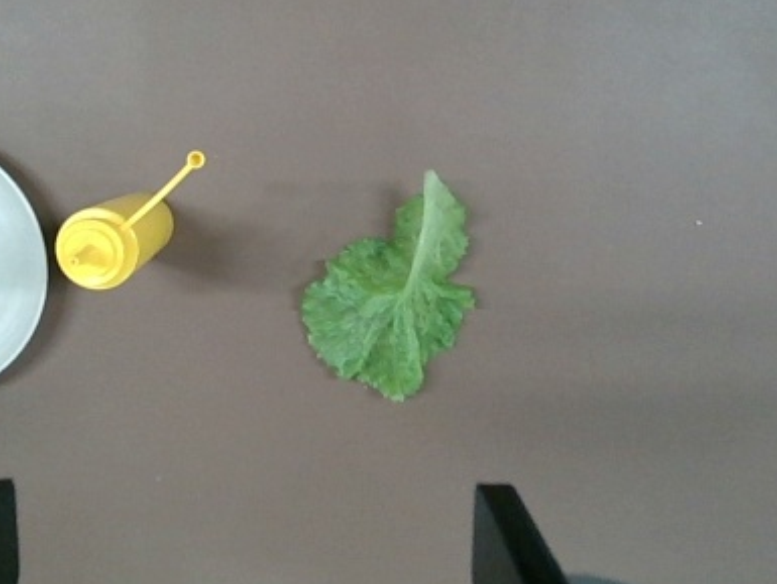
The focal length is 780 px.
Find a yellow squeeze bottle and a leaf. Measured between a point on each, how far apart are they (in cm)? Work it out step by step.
Yellow squeeze bottle: at (107, 239), depth: about 43.3 cm
Leaf: at (386, 310), depth: about 57.1 cm
Gap in the image plane: about 17.8 cm
Depth gap = 57.1 - 43.3 = 13.8 cm
Total distance = sqrt(gap in the image plane^2 + depth gap^2) = sqrt(17.8^2 + 13.8^2) = 22.5 cm
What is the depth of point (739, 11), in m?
0.564
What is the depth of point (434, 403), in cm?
59.9
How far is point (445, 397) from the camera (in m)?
0.598
